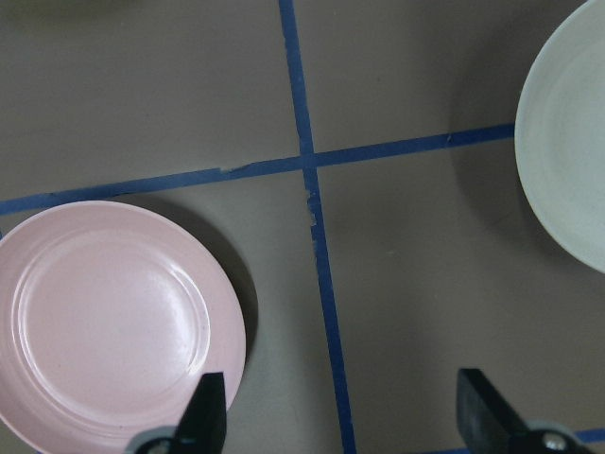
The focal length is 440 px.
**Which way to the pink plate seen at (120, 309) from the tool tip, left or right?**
left

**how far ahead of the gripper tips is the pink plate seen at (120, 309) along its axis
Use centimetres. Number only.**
15.9

